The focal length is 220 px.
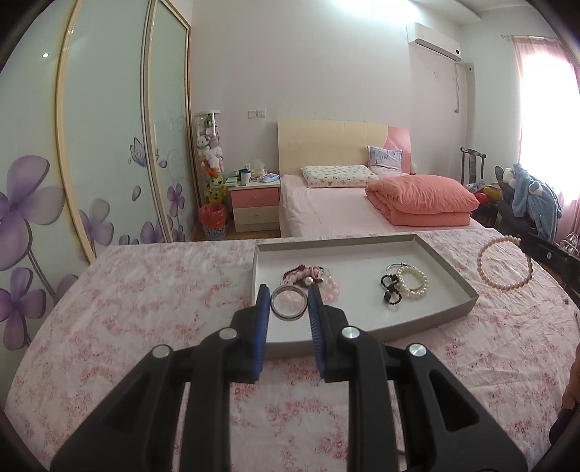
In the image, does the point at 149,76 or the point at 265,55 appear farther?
the point at 265,55

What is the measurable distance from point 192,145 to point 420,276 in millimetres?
2314

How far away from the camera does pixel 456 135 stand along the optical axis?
2.16 metres

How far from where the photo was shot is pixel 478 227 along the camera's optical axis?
1183 millimetres

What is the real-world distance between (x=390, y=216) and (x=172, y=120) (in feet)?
6.04

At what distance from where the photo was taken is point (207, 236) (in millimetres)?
2000

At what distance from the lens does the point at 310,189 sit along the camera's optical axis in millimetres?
1799

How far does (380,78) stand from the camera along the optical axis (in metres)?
1.84

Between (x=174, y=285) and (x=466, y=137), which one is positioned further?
(x=466, y=137)

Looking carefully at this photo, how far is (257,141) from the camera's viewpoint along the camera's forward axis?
2.09m

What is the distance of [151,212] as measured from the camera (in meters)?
1.31

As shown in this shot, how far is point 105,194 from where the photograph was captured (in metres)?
0.82

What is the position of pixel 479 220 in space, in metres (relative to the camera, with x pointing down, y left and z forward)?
(-0.186, -2.174, 1.844)

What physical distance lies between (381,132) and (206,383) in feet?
8.34

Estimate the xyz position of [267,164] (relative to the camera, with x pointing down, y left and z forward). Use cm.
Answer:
(-74.2, 22.6, 220.8)

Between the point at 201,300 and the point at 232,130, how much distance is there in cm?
210.5

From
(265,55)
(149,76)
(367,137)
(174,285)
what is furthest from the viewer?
(367,137)

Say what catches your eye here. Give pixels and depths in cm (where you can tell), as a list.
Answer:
- silver ring bangle [289,307]
- nightstand [253,202]: 200.0 cm
- grey tray [450,270]: 30.8 cm
- salmon quilt [421,200]: 112.1 cm
- white pearl bracelet [413,285]
- pink floral cloth [127,308]: 27.9 cm
